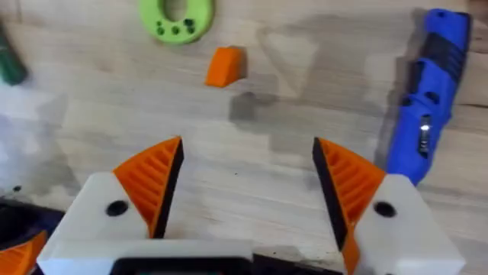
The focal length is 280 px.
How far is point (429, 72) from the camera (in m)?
0.300
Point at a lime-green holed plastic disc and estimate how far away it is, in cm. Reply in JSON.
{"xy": [181, 31], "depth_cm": 33.4}
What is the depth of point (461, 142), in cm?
35.0
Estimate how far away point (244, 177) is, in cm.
40.2
